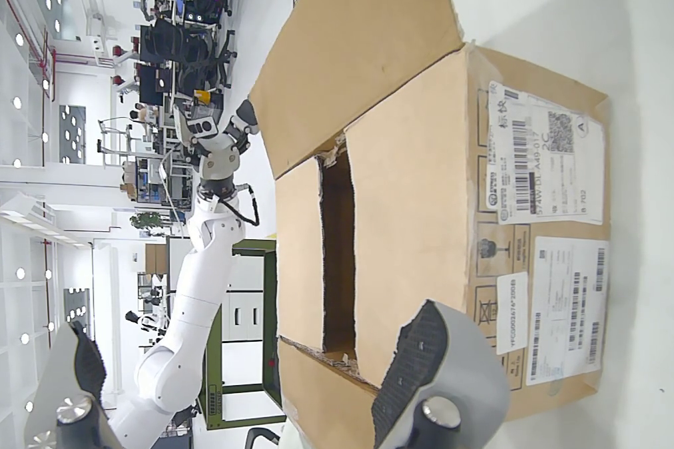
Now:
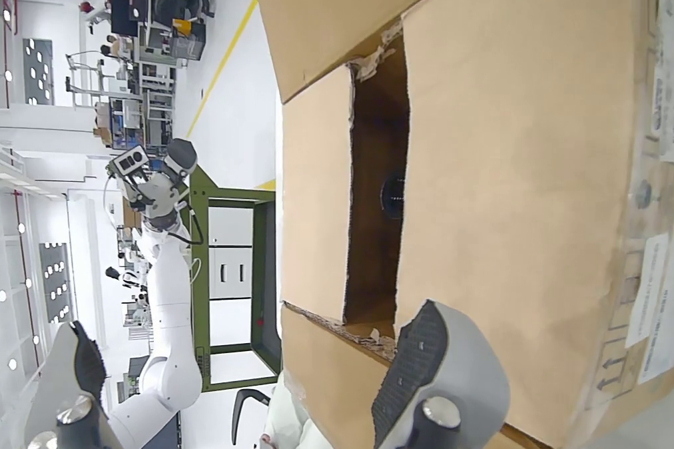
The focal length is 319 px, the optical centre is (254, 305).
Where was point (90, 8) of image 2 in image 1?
[121, 81]
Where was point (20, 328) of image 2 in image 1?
[39, 370]
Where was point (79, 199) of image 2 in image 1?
[104, 248]
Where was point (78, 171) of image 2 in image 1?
[104, 222]
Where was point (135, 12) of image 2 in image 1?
[161, 83]
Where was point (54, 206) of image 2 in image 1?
[80, 254]
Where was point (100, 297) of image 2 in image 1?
[118, 341]
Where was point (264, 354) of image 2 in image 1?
[274, 393]
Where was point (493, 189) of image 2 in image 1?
[402, 248]
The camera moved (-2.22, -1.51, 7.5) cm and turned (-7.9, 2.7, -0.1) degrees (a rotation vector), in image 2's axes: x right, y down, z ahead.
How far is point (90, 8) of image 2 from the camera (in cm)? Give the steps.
Match in image 1: (121, 81)
Lens distortion: too large to triangulate
Depth ≈ 430.4 cm
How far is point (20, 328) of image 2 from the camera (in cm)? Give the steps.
Match in image 1: (39, 370)
Lens distortion: small
Corrected for the turn = (39, 370) rotated by (7.9, -2.7, 0.1) degrees = (21, 326)
Disparity in y = 326 − 328 = -2 px, too small to triangulate
Depth ≈ 613.8 cm
